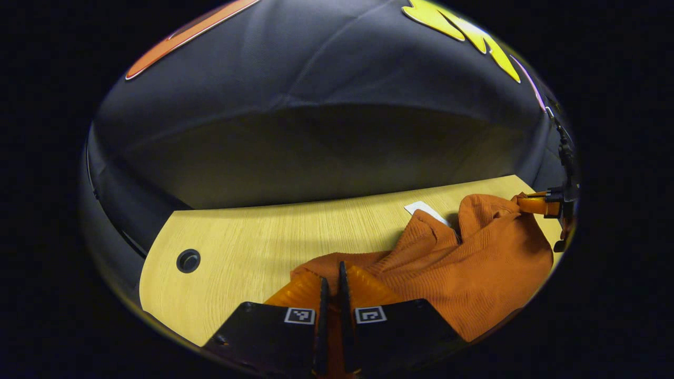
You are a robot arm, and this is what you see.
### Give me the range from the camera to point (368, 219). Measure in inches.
9.6 in

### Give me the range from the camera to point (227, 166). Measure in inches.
7.6 in

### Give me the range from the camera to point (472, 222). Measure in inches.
7.8 in

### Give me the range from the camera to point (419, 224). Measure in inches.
7.5 in

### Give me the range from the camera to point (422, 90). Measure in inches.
5.9 in

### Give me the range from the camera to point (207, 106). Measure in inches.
4.9 in

